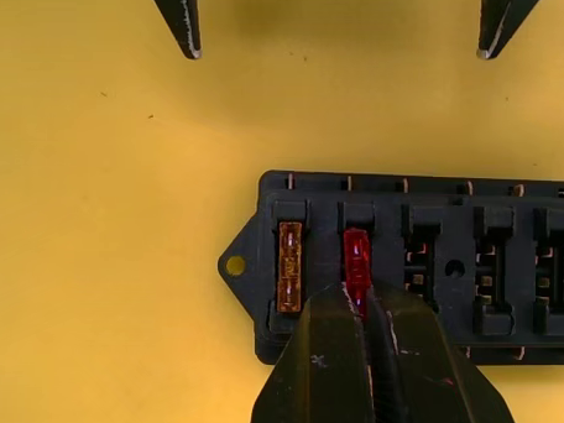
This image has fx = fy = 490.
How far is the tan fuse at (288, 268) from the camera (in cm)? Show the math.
True span ~ 1.9 cm
Opposite edges: (288, 313), (289, 222)
Span in the image = sqrt((289 - 288)**2 + (313 - 222)**2) = 91 px
Distance from the camera = focal length * true span / span in the image = 490 * 1.9 / 91 = 10.2 cm
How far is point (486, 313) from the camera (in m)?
0.11
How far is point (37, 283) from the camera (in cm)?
12.3
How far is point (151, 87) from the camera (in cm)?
12.7
